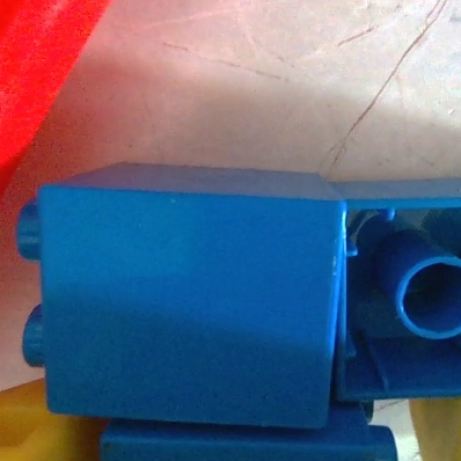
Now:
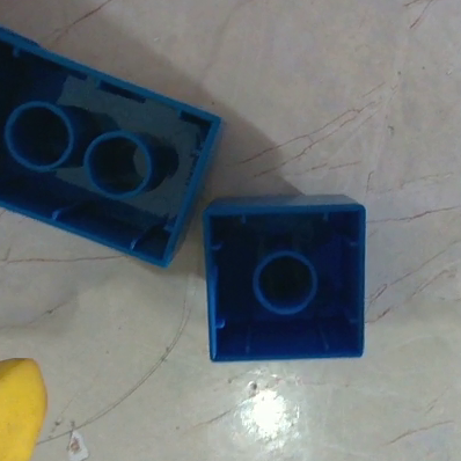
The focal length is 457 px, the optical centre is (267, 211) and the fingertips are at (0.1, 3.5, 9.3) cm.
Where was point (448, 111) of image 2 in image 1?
out of view
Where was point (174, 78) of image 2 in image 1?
out of view
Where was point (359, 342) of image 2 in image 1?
out of view
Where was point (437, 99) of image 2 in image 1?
out of view
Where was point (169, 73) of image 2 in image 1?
out of view
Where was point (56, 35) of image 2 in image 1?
[332, 155]
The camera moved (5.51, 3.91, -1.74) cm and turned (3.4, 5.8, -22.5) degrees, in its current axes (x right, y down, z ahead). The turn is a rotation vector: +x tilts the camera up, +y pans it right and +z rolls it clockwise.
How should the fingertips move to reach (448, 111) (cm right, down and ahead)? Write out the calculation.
Same point in image 1: out of view, so can't triangulate
Depth ≈ 10.9 cm
Right of the camera = (x - centre x) * depth / focal length = (448 - 267) * 10.9 / 457 = 4.3 cm
Down from the camera = (y - centre y) * depth / focal length = (111 - 211) * 10.9 / 457 = -2.4 cm
Offset = (right, down, depth) - fingertips = (4.3, -2.4, 10.9) - (0.1, 3.5, 9.3) = (4.2, -5.9, 1.6) cm
Would closing now pinch that exact spot? no
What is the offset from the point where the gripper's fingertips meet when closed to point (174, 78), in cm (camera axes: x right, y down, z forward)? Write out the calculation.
Same point in image 1: out of view, so can't triangulate
Depth ≈ 10.7 cm
Right of the camera = (x - centre x) * depth / focal length = (174 - 267) * 10.7 / 457 = -2.2 cm
Down from the camera = (y - centre y) * depth / focal length = (78 - 211) * 10.7 / 457 = -3.1 cm
Offset = (right, down, depth) - fingertips = (-2.2, -3.1, 10.7) - (0.1, 3.5, 9.3) = (-2.3, -6.6, 1.4) cm
Would closing now pinch that exact spot? no
